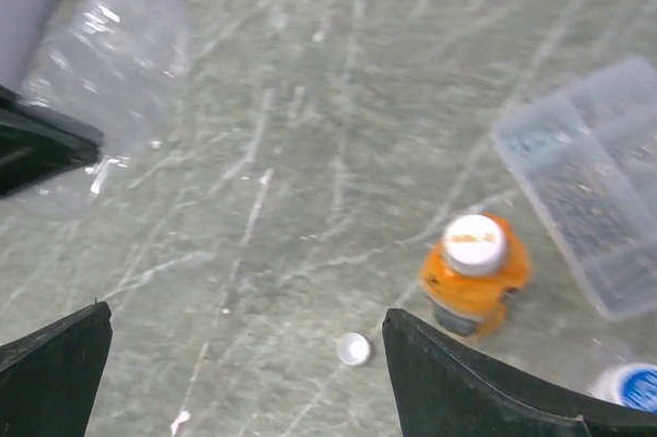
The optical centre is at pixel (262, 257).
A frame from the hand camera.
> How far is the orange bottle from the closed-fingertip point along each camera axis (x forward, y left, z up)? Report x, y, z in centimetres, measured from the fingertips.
(10.6, -12.2, 1.1)
